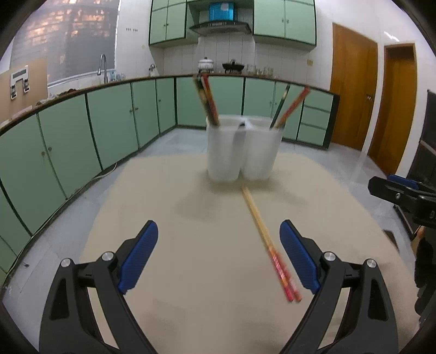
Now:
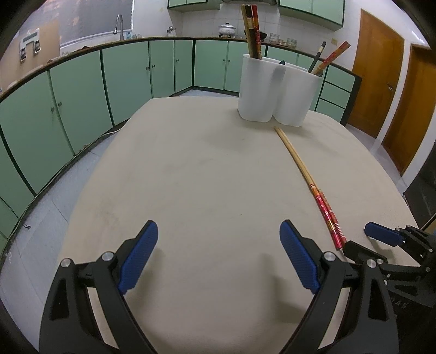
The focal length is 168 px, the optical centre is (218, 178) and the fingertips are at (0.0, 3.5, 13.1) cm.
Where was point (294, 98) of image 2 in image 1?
[259, 155]
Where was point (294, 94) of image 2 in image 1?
[257, 152]
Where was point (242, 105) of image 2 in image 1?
[210, 168]
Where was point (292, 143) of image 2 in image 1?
[255, 204]
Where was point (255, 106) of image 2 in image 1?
[221, 168]
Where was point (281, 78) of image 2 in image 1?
[243, 140]
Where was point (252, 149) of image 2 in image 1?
[216, 216]
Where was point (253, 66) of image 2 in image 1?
[214, 134]
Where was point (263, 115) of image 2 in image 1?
[230, 175]
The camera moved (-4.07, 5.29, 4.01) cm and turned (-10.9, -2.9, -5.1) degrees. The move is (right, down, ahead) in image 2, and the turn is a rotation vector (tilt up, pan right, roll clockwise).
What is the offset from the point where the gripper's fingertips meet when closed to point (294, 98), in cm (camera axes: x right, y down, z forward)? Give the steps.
Match in image 1: (259, 155)
Lens distortion: too large to triangulate
Depth by eye ≈ 26.4 cm
Right of the camera ≈ 14.2 cm
Down from the camera ≈ -15.0 cm
From the fingertips = (right, down, depth) − fingertips = (14.2, -15.0, 26.4) − (0.0, 3.5, 13.1) = (14.2, -18.5, 13.3) cm
Between the fingers? no
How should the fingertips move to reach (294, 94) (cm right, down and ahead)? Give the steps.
Match in image 1: (257, 152)
Lens distortion: too large to triangulate
Depth by eye ≈ 25.8 cm
Right of the camera ≈ 13.9 cm
Down from the camera ≈ -15.5 cm
From the fingertips = (right, down, depth) − fingertips = (13.9, -15.5, 25.8) − (0.0, 3.5, 13.1) = (13.9, -19.0, 12.7) cm
Between the fingers? no
